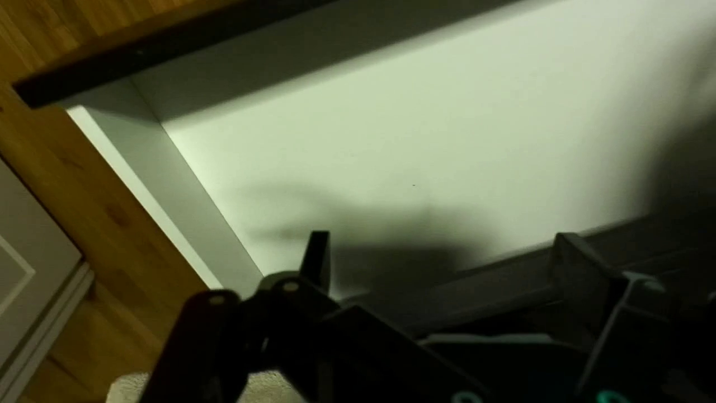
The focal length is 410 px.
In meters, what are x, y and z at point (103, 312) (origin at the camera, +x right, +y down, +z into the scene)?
(-1.199, 0.506, 1.908)

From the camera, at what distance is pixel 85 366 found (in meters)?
2.120

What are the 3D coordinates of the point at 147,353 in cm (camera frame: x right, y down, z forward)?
(-109.6, 77.1, 210.5)

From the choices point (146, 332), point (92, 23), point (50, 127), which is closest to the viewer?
point (92, 23)

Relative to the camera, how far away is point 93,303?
1875 mm

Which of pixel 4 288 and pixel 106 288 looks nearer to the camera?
pixel 4 288

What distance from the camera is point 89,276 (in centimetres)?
175.4

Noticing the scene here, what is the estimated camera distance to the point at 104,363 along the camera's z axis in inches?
83.32

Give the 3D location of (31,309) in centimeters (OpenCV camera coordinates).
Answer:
(-117.7, 37.9, 146.7)

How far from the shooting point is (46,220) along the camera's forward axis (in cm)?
156.2

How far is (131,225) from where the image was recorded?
5.414 ft

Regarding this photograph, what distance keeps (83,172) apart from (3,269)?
40.1 cm

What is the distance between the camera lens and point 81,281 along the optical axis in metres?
1.710

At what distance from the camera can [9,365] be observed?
53.65 inches

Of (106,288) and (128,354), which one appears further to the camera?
(128,354)

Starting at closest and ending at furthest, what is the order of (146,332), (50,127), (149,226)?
(50,127)
(149,226)
(146,332)

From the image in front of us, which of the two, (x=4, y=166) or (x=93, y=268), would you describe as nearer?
(x=4, y=166)

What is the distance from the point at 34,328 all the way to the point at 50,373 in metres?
0.892

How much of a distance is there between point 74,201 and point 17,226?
19.0 cm

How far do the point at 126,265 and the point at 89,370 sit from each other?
818 mm

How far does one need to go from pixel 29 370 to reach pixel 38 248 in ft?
1.396

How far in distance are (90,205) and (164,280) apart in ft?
1.465

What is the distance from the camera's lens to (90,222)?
5.344 ft
